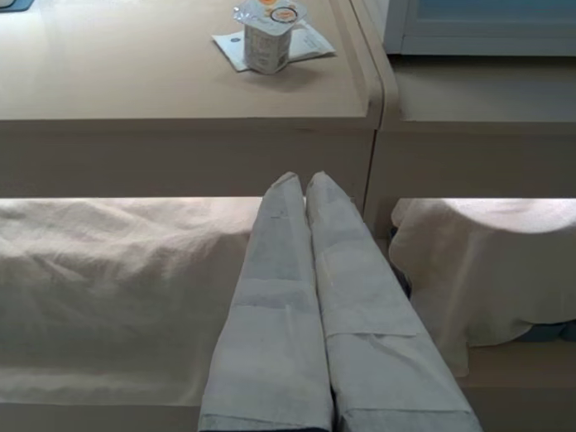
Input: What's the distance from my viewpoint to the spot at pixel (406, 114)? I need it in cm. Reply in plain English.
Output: The camera is separated from the spot at pixel (406, 114) by 54.2cm.
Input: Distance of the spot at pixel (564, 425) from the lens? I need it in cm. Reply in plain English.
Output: From where the picture was taken, the spot at pixel (564, 425) is about 97.0cm away.
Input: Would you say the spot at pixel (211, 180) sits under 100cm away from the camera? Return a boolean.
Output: true
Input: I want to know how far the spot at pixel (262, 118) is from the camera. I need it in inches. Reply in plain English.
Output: The distance from the camera to the spot at pixel (262, 118) is 20.6in.
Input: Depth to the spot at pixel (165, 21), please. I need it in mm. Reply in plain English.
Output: The spot at pixel (165, 21) lies at roughly 712mm from the camera.
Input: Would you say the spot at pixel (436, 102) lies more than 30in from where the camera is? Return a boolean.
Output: false
